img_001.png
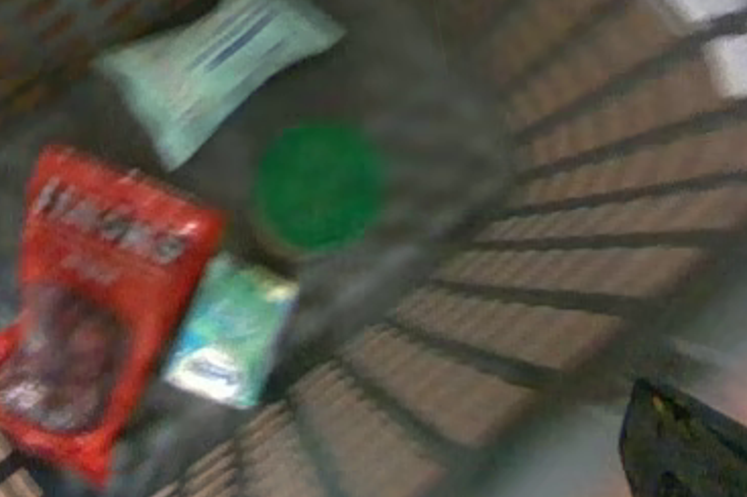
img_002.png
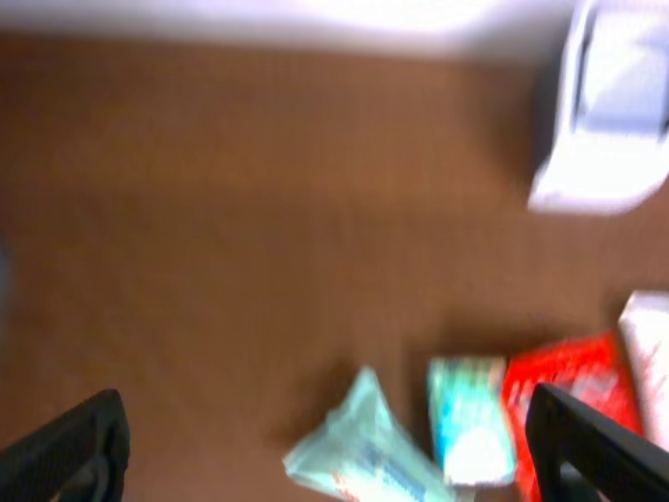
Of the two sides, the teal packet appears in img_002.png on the right.
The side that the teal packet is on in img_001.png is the left.
